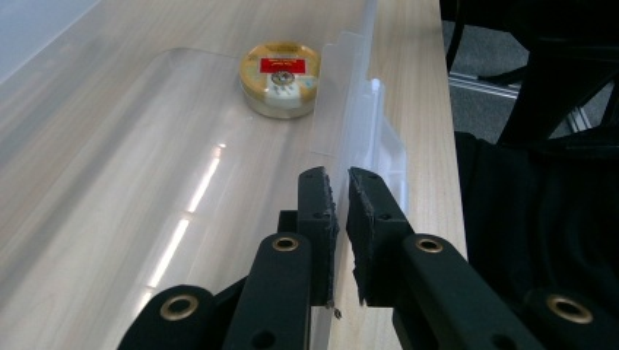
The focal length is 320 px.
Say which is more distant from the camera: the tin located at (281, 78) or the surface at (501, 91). The surface at (501, 91)
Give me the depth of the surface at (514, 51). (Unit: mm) 1413 millimetres
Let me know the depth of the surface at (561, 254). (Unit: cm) 25.7 centimetres
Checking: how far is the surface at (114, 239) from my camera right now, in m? 0.193 metres
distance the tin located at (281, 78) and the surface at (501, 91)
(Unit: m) 1.320 metres
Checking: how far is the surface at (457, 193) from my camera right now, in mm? 233 millimetres
